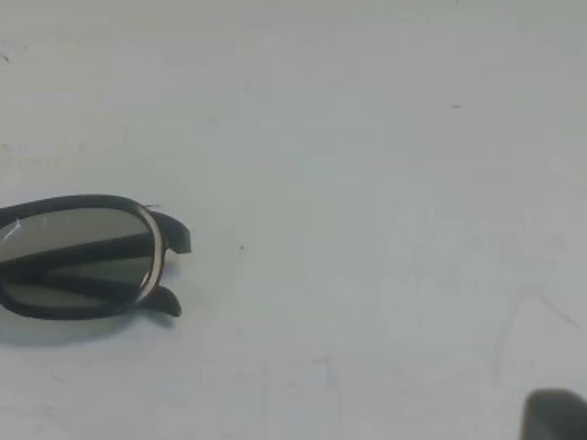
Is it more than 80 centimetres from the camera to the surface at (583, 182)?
No
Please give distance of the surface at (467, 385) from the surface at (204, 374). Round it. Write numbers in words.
Nine centimetres
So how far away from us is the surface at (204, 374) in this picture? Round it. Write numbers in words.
Thirty-one centimetres
